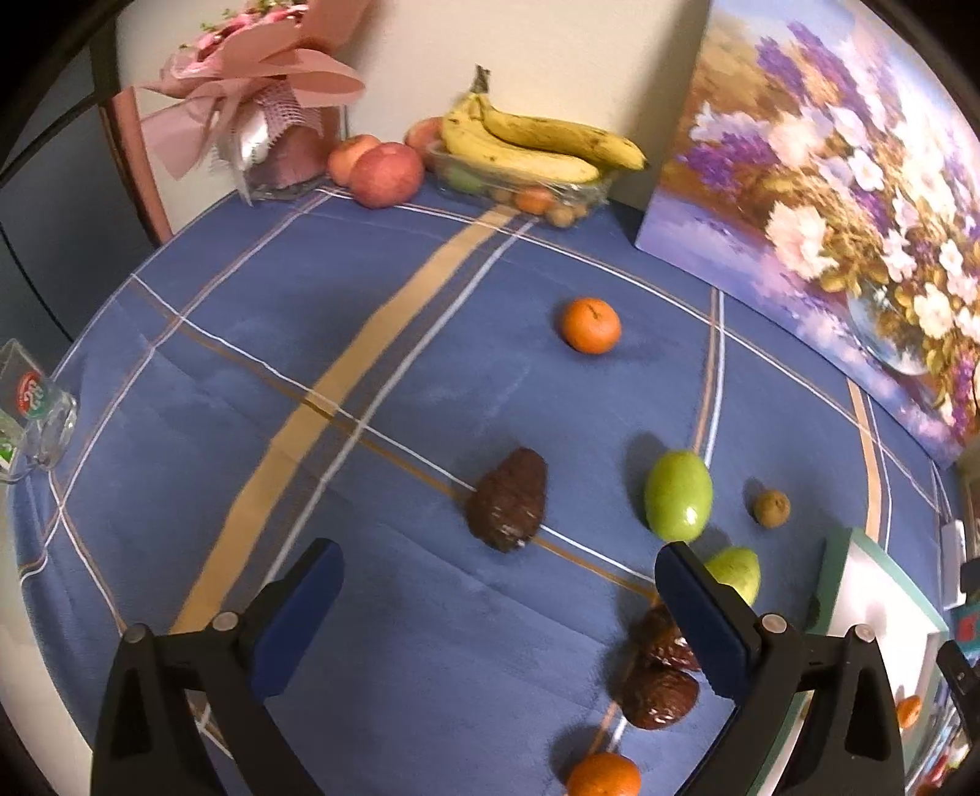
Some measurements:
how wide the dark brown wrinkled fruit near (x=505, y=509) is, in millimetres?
34 mm

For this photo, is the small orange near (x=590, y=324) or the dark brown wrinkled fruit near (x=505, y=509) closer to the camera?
The dark brown wrinkled fruit

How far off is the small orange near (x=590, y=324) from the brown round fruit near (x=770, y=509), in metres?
0.17 m

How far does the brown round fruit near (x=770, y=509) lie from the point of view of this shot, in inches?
7 in

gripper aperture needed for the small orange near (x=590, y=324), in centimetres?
4 cm

